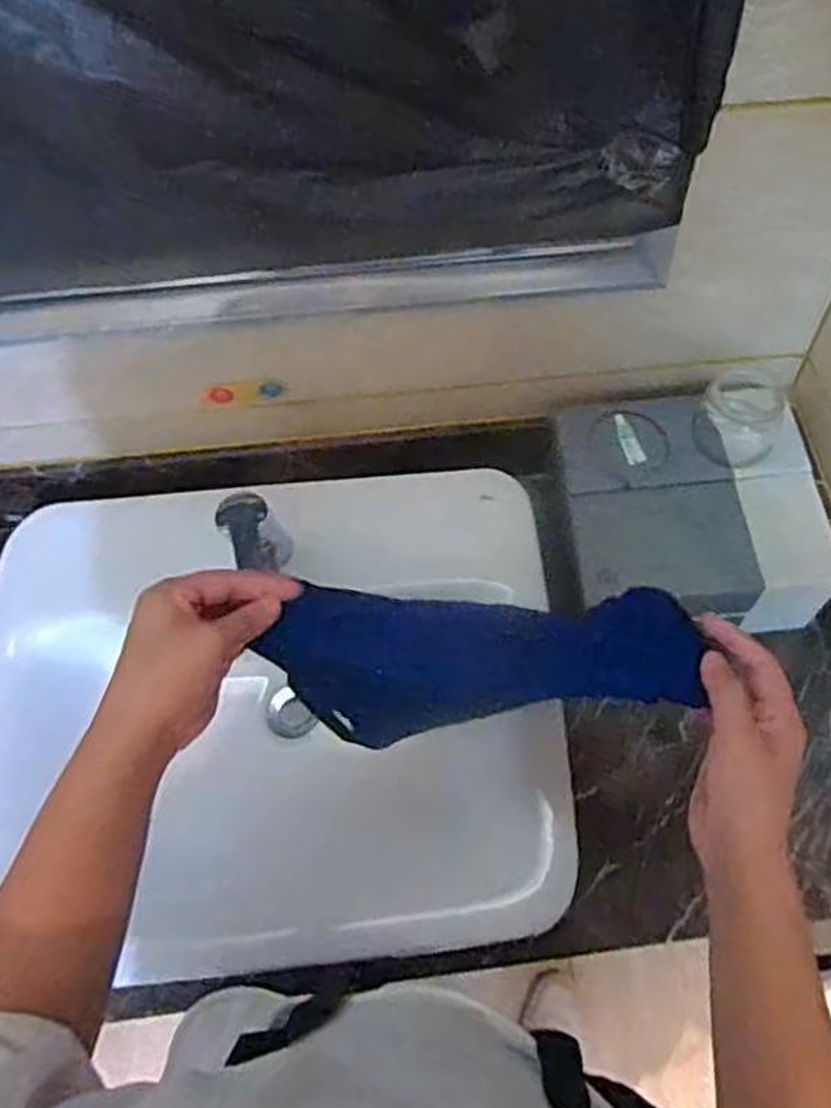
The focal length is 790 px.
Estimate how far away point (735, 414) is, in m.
0.783
